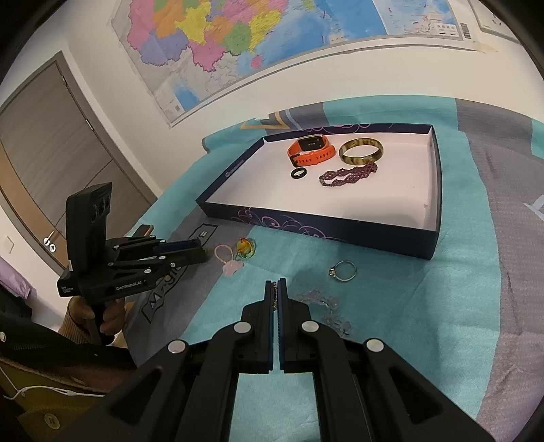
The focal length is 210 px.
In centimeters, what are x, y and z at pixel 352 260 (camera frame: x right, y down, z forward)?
(6.4, 2.0, 15.9)

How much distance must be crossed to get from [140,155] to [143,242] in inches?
48.51

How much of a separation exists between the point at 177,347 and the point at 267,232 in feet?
0.564

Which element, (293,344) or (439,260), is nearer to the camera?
(293,344)

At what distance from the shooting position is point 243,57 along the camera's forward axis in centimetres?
33.4

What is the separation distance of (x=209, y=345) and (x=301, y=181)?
0.232m

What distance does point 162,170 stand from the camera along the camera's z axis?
3.487 ft

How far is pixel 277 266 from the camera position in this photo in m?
0.189

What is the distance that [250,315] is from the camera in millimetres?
89

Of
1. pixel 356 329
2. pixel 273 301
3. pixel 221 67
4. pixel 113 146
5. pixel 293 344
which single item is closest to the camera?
pixel 293 344

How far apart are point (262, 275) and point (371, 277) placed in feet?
0.317

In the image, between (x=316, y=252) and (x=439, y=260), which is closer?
(x=439, y=260)

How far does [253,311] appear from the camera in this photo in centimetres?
9.2

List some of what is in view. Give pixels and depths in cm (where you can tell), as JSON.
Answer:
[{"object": "pink bead bracelet", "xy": [228, 258]}, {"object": "silver ring", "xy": [342, 271]}, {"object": "yellow pendant", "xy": [245, 247], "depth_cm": 21.3}, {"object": "clear crystal bracelet", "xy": [323, 306]}]

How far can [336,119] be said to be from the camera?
345 mm

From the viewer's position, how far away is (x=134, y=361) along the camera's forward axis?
0.175 m

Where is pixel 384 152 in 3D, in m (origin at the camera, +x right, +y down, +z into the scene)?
(0.145, -0.108, 0.228)

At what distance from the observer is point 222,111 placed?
19.73 inches
